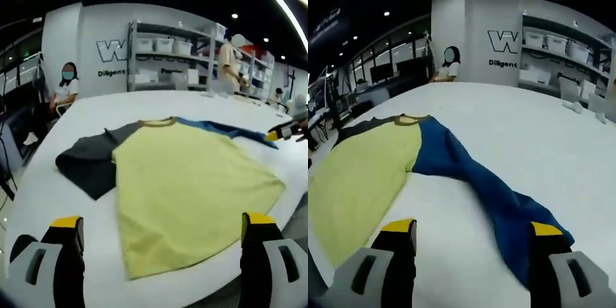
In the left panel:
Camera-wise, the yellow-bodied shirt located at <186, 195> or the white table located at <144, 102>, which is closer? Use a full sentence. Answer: Between the yellow-bodied shirt located at <186, 195> and the white table located at <144, 102>, the one that comes first in depth is the yellow-bodied shirt.
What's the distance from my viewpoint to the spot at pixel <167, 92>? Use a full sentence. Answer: Along the camera's viewing axis, the spot at pixel <167, 92> is 1.03 m out.
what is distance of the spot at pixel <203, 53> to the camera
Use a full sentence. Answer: The distance between the lens and the spot at pixel <203, 53> is 2.33 m.
